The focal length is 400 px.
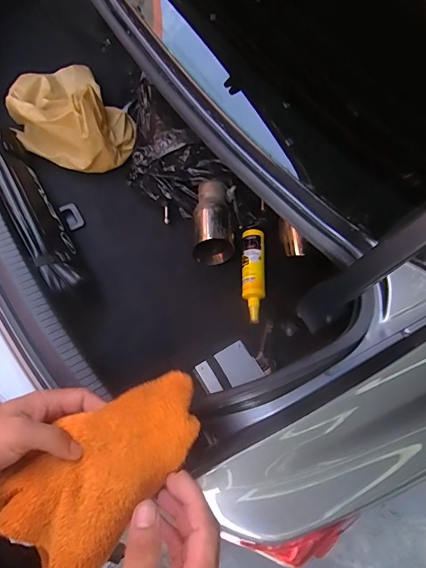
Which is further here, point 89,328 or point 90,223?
point 90,223

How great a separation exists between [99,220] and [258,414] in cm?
69.1

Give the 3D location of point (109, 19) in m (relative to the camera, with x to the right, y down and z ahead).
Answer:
(-0.126, -0.320, 0.483)

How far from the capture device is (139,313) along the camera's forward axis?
0.884 metres

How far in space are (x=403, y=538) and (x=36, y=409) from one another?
1336 millimetres

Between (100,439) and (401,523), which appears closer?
(100,439)

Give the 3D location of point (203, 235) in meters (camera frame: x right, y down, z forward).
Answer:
(-0.022, -0.110, 0.923)

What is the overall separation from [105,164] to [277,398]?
0.770 meters

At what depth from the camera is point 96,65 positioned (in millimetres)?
1154

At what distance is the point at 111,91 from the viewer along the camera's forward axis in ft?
3.601

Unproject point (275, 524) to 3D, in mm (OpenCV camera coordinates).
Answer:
(64, 244, 414)

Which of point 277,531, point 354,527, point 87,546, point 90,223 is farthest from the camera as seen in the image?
point 354,527

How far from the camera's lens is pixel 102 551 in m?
0.336

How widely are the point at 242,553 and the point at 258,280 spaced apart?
78.9 cm

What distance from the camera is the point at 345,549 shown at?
1.229 m

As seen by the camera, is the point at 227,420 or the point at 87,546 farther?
the point at 227,420

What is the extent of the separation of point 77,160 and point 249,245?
465 mm

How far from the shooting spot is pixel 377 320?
0.445 m

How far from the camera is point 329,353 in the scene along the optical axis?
426mm

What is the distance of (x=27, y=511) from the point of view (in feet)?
1.118

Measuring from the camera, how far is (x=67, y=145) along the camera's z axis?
95.4 cm

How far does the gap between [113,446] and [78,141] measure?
2.608 ft

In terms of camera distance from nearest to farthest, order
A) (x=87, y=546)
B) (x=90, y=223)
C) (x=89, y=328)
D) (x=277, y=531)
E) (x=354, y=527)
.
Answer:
1. (x=87, y=546)
2. (x=277, y=531)
3. (x=89, y=328)
4. (x=90, y=223)
5. (x=354, y=527)
